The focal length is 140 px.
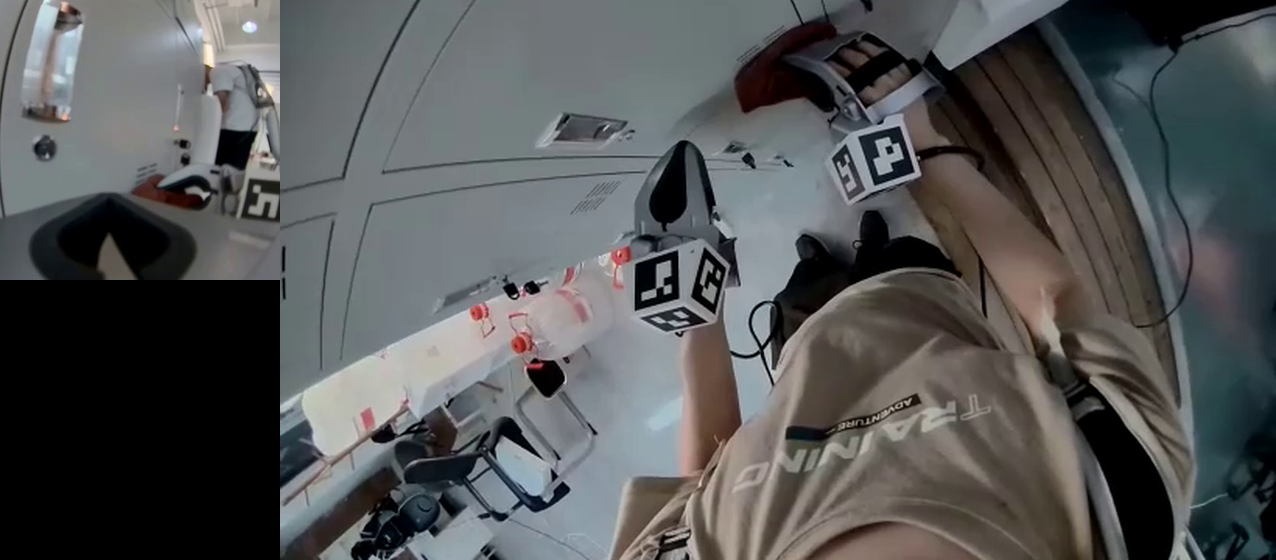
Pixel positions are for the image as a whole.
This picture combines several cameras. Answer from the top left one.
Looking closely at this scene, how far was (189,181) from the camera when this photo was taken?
0.763 feet

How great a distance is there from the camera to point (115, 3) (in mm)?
120

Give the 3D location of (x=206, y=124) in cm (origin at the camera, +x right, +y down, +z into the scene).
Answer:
(28.0, -6.0, 57.0)

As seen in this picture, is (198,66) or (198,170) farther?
(198,66)

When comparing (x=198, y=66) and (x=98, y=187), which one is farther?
(x=198, y=66)

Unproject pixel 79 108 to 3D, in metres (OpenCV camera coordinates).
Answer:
(-0.054, -0.028, 0.112)

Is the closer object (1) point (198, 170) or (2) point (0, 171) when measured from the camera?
(2) point (0, 171)

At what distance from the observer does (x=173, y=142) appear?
0.33 m

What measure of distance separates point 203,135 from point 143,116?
0.46 metres

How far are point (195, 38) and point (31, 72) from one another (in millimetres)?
564

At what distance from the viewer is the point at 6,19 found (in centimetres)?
4.3

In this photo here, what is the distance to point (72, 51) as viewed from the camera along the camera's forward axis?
93 millimetres

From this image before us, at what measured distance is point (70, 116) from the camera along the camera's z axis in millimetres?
105

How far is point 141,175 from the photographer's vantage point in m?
0.23

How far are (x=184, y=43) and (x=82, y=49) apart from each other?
1.134 feet

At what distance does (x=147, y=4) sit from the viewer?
0.17 m

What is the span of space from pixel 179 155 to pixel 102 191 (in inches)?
10.69

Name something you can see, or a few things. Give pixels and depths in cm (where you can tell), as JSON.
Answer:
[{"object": "cloth", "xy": [152, 189], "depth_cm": 20.1}, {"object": "person", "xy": [237, 120]}]
